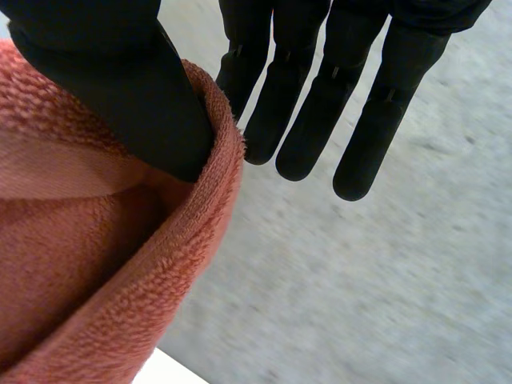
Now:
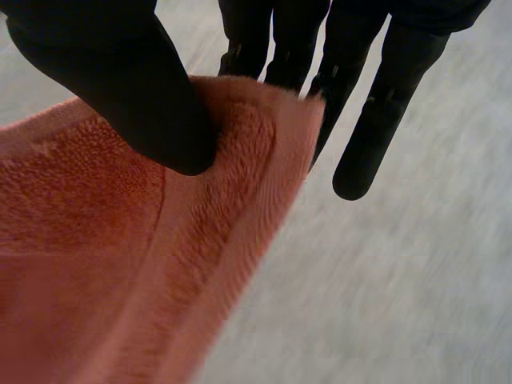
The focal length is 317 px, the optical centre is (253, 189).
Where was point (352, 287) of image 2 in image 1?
[510, 223]
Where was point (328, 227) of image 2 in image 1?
[482, 165]
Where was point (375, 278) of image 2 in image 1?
out of view
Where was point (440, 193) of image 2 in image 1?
out of view
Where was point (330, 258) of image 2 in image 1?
[484, 196]
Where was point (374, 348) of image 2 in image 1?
out of view
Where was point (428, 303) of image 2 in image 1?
out of view
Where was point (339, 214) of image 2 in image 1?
[495, 151]
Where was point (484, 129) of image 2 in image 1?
out of view
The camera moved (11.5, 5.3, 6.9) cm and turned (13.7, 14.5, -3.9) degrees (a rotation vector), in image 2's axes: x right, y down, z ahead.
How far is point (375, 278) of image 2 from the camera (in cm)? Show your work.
In image 1: out of view, so can't triangulate
Estimated depth: about 49.4 cm
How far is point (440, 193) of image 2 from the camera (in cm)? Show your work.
In image 1: out of view, so can't triangulate
Estimated depth: about 54.5 cm
